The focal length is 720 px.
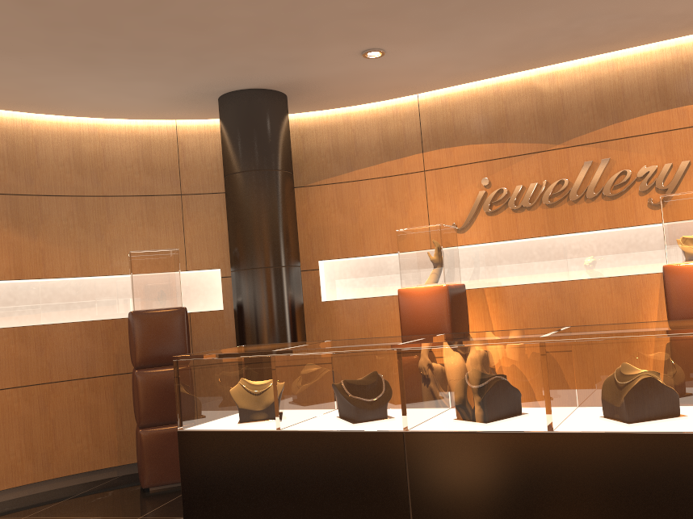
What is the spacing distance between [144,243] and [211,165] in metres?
1.00

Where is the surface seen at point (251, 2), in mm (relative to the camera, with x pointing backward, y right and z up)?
(-4453, -584, 1583)

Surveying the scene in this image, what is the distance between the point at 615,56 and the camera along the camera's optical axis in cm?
598

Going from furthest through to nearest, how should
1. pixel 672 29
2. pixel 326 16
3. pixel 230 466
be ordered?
1. pixel 672 29
2. pixel 326 16
3. pixel 230 466

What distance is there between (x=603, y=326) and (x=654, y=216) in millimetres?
3131

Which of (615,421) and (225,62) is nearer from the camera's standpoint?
(615,421)

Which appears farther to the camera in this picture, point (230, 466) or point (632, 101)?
point (632, 101)

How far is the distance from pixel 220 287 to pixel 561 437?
4794 millimetres

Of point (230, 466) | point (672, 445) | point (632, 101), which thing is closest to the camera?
point (672, 445)

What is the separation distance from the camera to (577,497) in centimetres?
271

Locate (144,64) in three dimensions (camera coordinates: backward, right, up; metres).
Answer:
(-5.41, -1.50, 1.45)

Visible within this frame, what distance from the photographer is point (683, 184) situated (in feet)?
18.8

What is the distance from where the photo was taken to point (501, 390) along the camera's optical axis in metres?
2.86

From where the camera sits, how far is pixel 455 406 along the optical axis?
2.96 meters

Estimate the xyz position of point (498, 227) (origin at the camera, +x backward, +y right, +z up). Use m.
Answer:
(-6.43, 1.38, 0.29)

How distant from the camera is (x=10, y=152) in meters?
6.36

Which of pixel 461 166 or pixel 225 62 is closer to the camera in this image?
pixel 225 62

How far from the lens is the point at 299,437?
3.30 meters

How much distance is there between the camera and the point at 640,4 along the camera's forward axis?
492cm

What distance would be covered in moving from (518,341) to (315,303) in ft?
14.2

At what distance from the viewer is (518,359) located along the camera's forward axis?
283 cm

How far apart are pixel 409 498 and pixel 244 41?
11.2 feet

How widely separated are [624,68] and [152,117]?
4262mm
